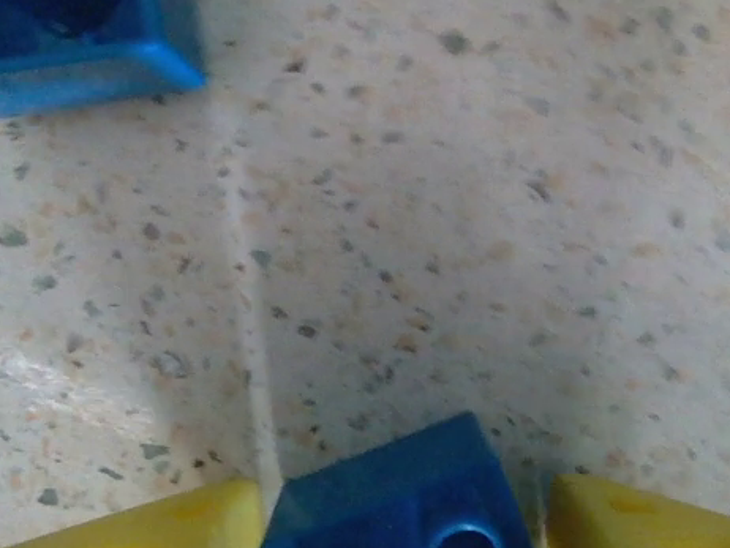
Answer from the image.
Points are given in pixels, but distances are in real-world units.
### How far is it from the point at [498, 514] over to the point at [462, 433]?
0.6 inches

### Identify whichever of the point at [277, 488] and the point at [498, 514] lies farther from the camera.
the point at [277, 488]

### How far does the point at [43, 442] sit from the point at [277, 488]?
1.4 inches

